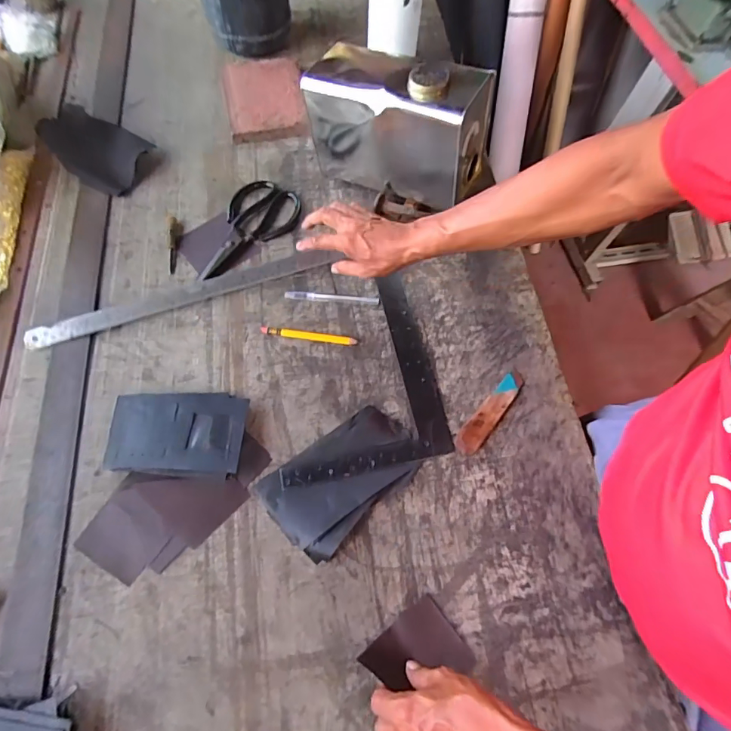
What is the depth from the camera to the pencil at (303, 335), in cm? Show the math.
Opposite edges: (260, 329), (357, 343)
True size across the view ≈ 13.0 cm
Apparent size = sqrt((357 - 260)^2 + (343 - 329)^2) = 98 px
Focal length ≈ 440 px
Depth = focal length * true size / apparent size = 440 * 13.0 / 98 = 58.4 cm
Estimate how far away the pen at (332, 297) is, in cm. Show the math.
Opposite edges: (284, 294), (379, 301)
True size across the view ≈ 13.3 cm
Apparent size = sqrt((379 - 284)^2 + (301 - 294)^2) = 95 px
Depth = focal length * true size / apparent size = 440 * 13.3 / 95 = 61.6 cm
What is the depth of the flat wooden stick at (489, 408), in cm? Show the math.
Opposite edges: (519, 374), (460, 452)
True size across the view ≈ 12.2 cm
Apparent size = sqrt((519 - 460)^2 + (452 - 374)^2) = 98 px
Depth = focal length * true size / apparent size = 440 * 12.2 / 98 = 54.8 cm
